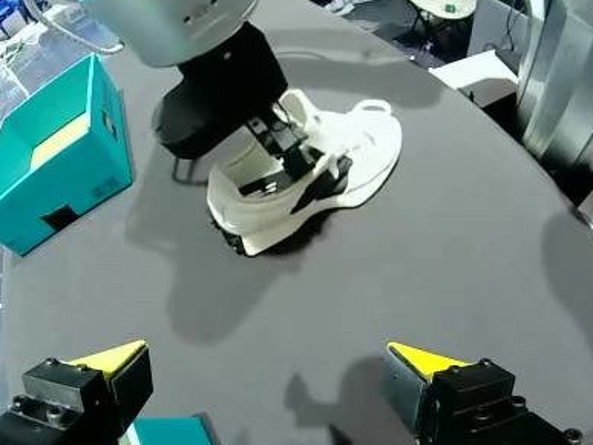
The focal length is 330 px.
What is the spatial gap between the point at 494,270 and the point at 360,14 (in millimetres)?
2615

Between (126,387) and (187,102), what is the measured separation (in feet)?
0.73

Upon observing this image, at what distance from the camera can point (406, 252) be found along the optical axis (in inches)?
15.30

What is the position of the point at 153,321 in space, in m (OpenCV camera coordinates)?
(-0.187, 0.129, 0.383)

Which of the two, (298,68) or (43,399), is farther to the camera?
(298,68)

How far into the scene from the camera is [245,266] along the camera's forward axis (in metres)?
0.41

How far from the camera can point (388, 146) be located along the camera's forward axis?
0.42 metres

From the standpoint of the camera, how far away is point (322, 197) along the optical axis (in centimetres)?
39.8

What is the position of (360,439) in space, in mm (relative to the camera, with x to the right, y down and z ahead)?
(71, 229, 285)

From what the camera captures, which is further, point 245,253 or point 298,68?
point 298,68

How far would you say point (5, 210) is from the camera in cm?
38.3

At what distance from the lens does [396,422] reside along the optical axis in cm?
28.9

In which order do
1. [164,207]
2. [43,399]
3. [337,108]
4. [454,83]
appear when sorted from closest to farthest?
[43,399]
[164,207]
[337,108]
[454,83]

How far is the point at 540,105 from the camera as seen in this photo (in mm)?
589

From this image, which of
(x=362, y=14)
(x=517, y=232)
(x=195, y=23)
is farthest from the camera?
(x=362, y=14)

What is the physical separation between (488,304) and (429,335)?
0.285 ft

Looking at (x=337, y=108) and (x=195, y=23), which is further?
(x=337, y=108)

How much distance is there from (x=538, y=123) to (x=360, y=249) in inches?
25.31

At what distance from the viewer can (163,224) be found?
0.46 meters

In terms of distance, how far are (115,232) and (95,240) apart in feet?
0.14

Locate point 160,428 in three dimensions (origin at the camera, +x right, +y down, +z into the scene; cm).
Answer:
(-12.0, 18.3, 22.7)

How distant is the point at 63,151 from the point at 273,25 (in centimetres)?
62.4

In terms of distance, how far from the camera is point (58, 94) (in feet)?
1.96
